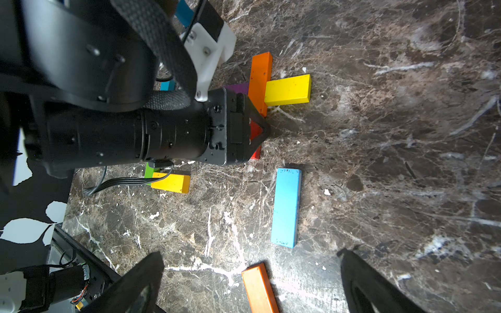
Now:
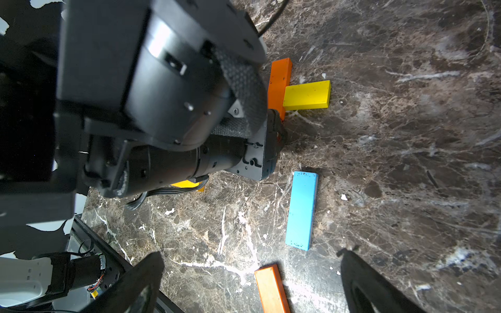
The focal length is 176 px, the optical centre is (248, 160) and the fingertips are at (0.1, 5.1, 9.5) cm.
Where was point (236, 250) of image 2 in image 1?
[223, 251]
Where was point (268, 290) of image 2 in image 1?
[255, 290]
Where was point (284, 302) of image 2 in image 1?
[272, 301]
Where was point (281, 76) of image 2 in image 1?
[262, 70]
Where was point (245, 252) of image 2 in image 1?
[232, 253]
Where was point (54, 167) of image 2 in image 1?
out of view
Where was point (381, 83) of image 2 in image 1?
[360, 75]
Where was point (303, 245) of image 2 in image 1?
[288, 242]
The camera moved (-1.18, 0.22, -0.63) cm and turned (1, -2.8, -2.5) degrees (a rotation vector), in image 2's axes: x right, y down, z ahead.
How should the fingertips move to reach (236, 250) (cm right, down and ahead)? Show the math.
In image 1: (223, 251)
Lens distortion: small
Corrected for the turn = (223, 251) rotated by (-1, 2.8, 2.5) degrees = (228, 253)
Parallax in x = 228 - 236 = -8 px, too small to triangulate
Depth by eye ≈ 27.0 cm
Right of the camera ≈ -1.8 cm
Down from the camera ≈ 12.9 cm
Offset = (right, down, depth) - fingertips = (-1.8, 12.9, 27.0) - (0.1, 5.1, 9.5) = (-1.9, 7.8, 17.5) cm
Would closing now pinch that exact spot? no
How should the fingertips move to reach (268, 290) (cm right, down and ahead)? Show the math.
In image 1: (255, 290)
Lens distortion: small, but non-square pixels can throw off triangulation
Depth by eye ≈ 22.0 cm
Right of the camera ≈ 2.5 cm
Down from the camera ≈ 15.1 cm
Offset = (right, down, depth) - fingertips = (2.5, 15.1, 22.0) - (0.1, 5.1, 9.5) = (2.4, 10.0, 12.5) cm
Would closing now pinch that exact spot? no
